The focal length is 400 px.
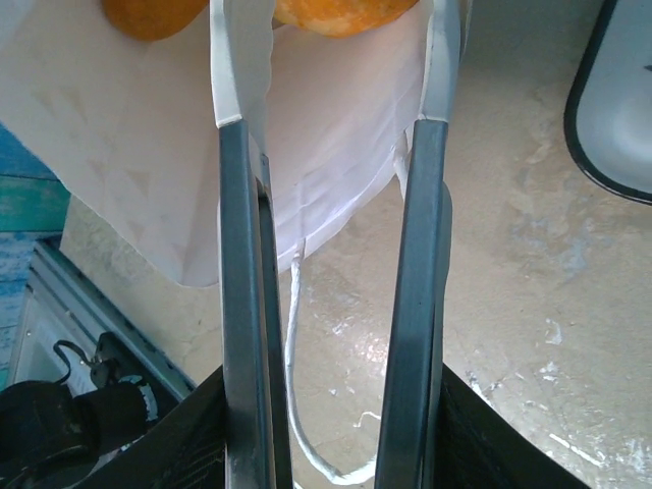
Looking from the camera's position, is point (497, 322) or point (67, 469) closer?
point (497, 322)

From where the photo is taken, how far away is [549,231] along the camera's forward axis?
0.226m

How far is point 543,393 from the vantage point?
0.228 metres

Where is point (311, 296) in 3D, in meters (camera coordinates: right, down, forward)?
(-0.012, 0.043, 0.315)

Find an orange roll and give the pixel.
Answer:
(342, 10)

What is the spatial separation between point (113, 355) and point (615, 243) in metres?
0.485

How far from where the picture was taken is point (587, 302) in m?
0.216

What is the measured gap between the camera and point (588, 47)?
7.98 inches

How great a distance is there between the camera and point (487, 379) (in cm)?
24.5

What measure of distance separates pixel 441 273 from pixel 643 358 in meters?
0.196

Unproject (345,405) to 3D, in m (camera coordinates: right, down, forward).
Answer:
(0.015, 0.123, 0.300)

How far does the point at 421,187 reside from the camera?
3.19 inches

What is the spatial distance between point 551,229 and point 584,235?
0.053 ft

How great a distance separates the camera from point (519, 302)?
0.235 meters

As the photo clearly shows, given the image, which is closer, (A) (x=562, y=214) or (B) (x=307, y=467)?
(A) (x=562, y=214)

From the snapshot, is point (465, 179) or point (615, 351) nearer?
point (615, 351)

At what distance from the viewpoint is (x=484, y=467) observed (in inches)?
2.44

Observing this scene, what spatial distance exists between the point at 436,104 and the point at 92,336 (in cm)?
54.0
